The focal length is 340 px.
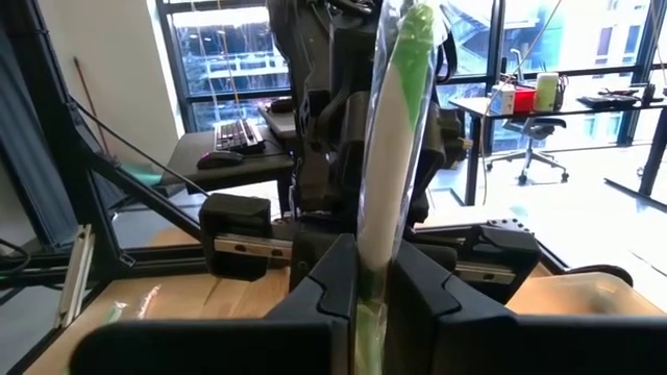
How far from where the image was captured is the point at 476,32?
3197 millimetres

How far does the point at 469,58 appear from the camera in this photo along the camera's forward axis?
10.755 feet

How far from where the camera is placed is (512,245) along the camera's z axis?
18.6 cm

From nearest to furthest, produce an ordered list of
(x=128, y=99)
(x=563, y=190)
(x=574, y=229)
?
(x=574, y=229), (x=563, y=190), (x=128, y=99)

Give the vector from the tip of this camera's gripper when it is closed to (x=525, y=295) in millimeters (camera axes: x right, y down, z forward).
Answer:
(218, 115, 303)

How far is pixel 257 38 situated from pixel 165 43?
86.3cm

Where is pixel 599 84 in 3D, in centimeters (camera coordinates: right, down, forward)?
(260.8, -102.8, 334.4)

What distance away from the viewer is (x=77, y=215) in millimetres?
527

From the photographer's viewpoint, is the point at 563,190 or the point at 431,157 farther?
the point at 563,190

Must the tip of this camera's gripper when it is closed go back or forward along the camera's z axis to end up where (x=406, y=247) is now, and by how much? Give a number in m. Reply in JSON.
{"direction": "back", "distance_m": 0.018}

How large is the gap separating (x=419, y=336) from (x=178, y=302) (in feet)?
1.750

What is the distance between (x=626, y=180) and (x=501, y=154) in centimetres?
104.1

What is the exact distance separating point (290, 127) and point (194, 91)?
277.4 cm

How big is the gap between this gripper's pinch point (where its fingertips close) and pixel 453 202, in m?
2.820

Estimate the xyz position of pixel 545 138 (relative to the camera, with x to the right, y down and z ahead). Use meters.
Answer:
(1.890, -0.452, 3.074)

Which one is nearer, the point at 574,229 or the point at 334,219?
the point at 334,219

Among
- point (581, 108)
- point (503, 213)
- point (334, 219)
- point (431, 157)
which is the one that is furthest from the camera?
point (581, 108)

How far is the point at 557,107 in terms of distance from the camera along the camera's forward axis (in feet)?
6.805

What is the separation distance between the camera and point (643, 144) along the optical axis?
11.595ft

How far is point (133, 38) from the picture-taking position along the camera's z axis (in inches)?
116.84

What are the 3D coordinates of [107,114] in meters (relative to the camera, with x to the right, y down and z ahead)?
(-2.217, -0.697, 3.177)

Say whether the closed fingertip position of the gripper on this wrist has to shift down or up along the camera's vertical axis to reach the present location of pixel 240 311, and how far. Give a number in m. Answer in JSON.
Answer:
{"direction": "down", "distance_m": 0.162}

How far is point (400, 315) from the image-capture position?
0.078 m

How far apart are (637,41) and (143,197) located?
4.418 metres

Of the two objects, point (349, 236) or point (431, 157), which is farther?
point (431, 157)

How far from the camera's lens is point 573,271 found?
476 mm

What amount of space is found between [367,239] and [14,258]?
2.666 ft
